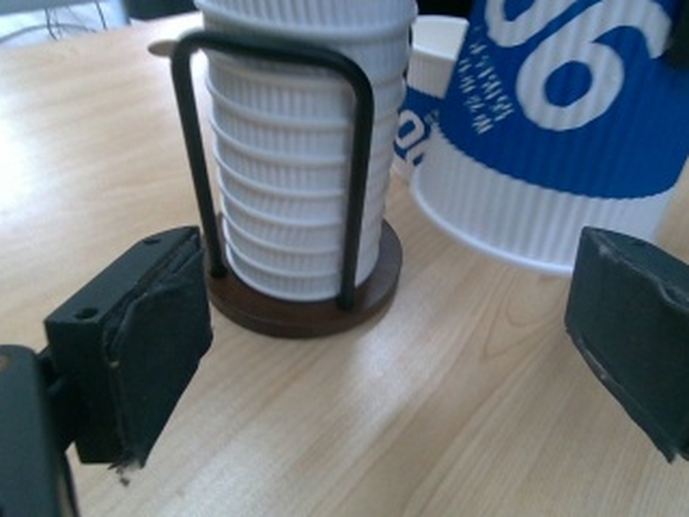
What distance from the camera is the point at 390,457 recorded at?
0.18 meters

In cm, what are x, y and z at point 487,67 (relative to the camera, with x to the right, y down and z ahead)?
(3.5, -4.6, 11.2)

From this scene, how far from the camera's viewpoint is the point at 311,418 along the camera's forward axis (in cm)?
19.1

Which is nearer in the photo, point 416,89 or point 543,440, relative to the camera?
point 543,440

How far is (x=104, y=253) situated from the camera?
0.25 meters

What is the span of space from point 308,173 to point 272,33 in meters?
0.05

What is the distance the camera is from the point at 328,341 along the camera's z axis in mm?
220

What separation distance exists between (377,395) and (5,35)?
2389 mm

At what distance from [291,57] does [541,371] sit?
17.5 cm

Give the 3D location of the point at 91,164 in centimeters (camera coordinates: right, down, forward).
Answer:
(-16.5, -6.1, 31.0)

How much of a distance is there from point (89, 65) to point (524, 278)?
1.341ft

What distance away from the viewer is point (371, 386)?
0.670ft

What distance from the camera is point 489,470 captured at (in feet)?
0.59

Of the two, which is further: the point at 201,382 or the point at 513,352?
the point at 513,352

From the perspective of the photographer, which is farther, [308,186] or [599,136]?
[308,186]

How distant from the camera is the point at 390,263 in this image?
0.25 metres

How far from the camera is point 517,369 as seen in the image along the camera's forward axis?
0.709 ft

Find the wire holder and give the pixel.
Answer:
[302,291]
